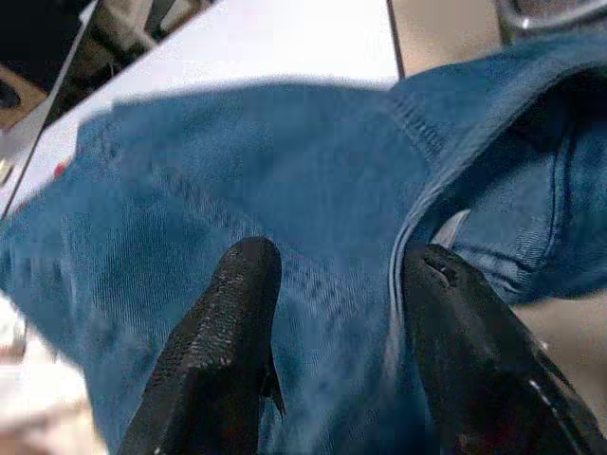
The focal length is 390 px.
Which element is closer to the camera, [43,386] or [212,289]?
[212,289]

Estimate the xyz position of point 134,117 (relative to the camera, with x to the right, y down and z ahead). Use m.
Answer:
(-0.092, -0.060, 0.208)

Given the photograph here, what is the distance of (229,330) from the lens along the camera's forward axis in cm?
6.4

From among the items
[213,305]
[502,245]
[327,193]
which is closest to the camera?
[213,305]

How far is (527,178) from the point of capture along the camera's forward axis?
116mm

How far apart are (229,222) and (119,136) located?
0.08m

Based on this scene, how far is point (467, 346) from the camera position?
0.07 m

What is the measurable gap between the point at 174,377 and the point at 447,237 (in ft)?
0.29

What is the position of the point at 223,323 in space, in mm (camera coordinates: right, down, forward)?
(-14, 16, 65)

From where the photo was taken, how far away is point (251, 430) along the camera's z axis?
0.07 meters

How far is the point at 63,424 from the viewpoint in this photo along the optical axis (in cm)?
18.3

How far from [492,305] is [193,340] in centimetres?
5.3

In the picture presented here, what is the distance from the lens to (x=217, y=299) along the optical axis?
2.74 inches

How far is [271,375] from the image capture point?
3.19 inches

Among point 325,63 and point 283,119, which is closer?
point 283,119

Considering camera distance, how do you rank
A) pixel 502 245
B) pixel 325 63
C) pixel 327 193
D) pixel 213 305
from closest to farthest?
pixel 213 305 → pixel 502 245 → pixel 327 193 → pixel 325 63

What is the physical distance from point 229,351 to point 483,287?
4.9 cm

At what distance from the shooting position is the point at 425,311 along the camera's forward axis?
0.08m

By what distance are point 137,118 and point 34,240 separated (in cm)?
8.1

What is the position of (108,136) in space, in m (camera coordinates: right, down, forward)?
(-0.105, -0.049, 0.205)

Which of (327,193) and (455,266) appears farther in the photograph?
(327,193)

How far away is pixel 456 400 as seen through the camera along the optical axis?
2.68 inches

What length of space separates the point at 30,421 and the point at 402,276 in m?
0.19
